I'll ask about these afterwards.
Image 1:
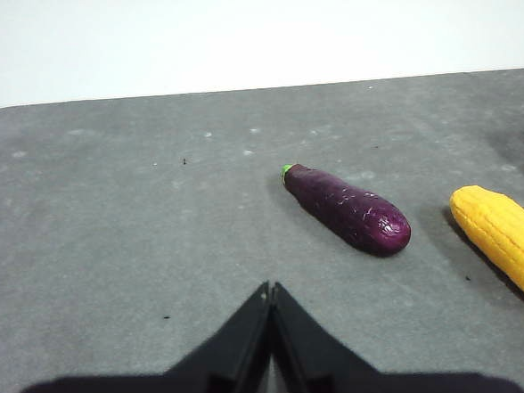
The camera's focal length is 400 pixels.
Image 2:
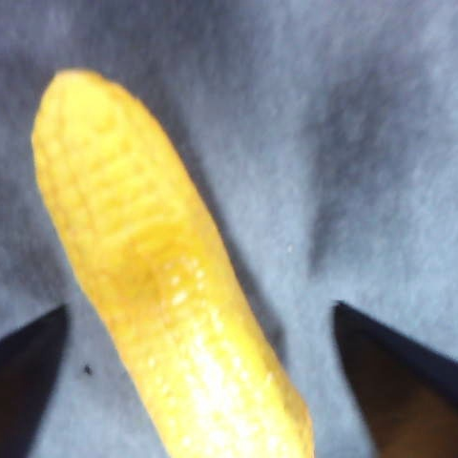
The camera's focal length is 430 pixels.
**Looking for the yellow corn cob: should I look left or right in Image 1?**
right

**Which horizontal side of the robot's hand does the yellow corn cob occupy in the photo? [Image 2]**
left

